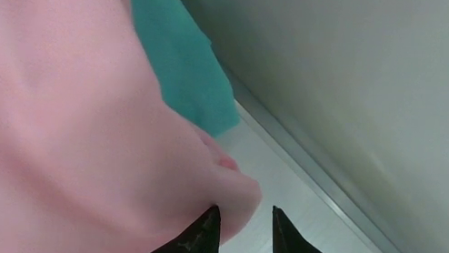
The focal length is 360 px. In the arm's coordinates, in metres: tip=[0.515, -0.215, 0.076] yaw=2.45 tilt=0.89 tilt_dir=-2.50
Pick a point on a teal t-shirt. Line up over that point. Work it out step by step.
Teal t-shirt: pixel (179, 56)
Going straight down, the gripper lands at: (240, 214)
Offset right in the image ≈ -0.025 m
Offset up in the image ≈ 0.071 m
Image right, in the arm's axes = (cos(yaw), sin(yaw)) = (cos(2.45), sin(2.45)) = (-0.770, 0.638)
Image up, in the arm's axes = (-sin(yaw), cos(yaw)) = (-0.638, -0.770)
Move = offset right · image right + offset up · image up = -0.025 · (-0.770, 0.638) + 0.071 · (-0.638, -0.770) = (-0.026, -0.071) m
New position = tip + move = (0.515, -0.215) + (-0.026, -0.071) = (0.489, -0.286) m
Distance to move = √((-0.026)² + (-0.071)²) = 0.076 m
Lined up before the move (within 0.02 m)? 0.076 ≥ 0.02, so no
